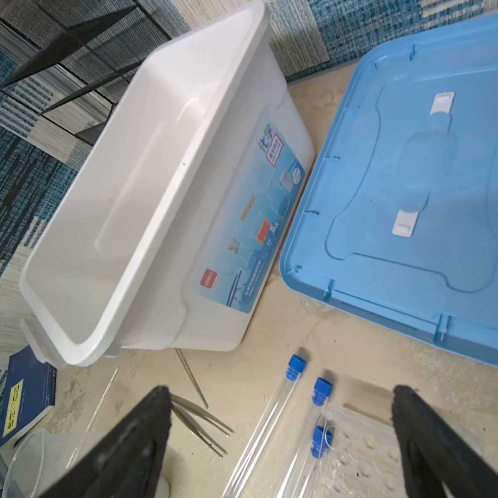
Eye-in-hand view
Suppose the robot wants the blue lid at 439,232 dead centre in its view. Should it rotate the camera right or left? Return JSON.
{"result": "right"}
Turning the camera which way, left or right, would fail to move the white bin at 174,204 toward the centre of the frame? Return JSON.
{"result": "right"}
